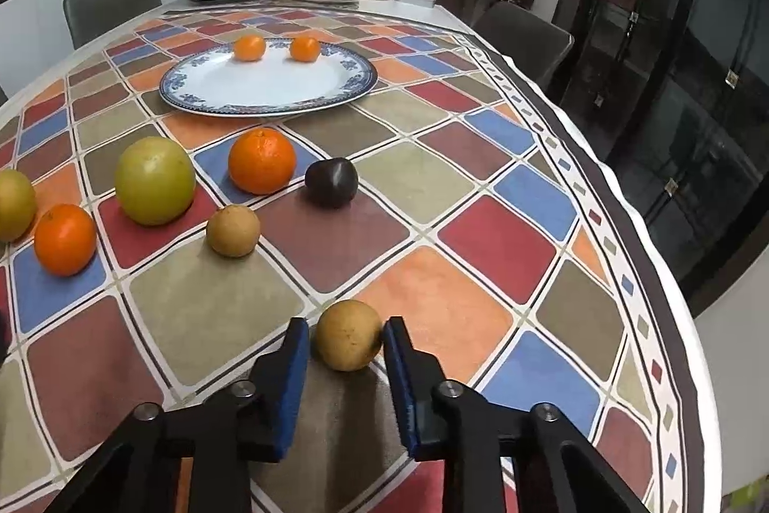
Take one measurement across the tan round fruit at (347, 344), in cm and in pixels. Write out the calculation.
Real size ≈ 2.8 cm
Edge pixels: (346, 371), (350, 300)
Apparent size = √((350 - 346)² + (371 - 300)²) = 71 px
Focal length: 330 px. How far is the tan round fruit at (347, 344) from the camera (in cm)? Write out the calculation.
Distance from the camera = focal length · real size / apparent size = 330 · 2.8 / 71 = 13.0 cm
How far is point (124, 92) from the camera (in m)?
0.27
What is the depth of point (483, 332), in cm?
14.8
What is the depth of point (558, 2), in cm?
114.3
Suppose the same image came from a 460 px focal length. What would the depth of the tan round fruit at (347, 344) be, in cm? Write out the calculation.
Distance from the camera = focal length · real size / apparent size = 460 · 2.8 / 71 = 18.1 cm
